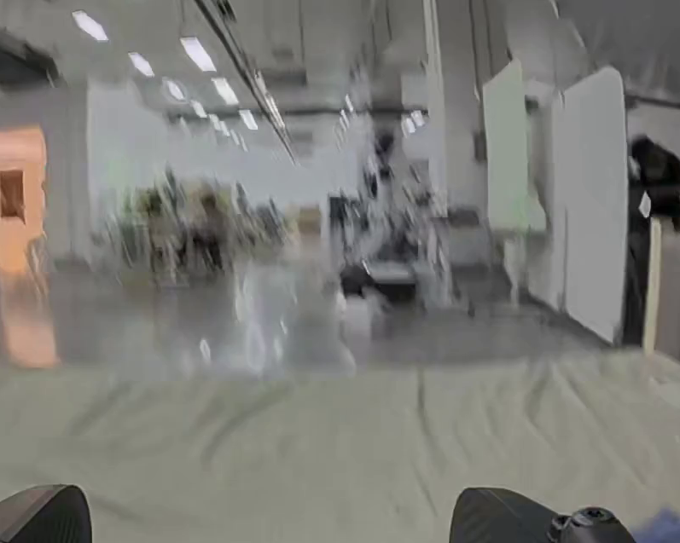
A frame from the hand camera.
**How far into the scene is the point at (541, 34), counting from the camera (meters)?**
6.30 meters

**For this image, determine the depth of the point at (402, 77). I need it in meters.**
7.77 meters

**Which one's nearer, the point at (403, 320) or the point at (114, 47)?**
the point at (403, 320)

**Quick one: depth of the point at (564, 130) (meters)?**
3.56 meters

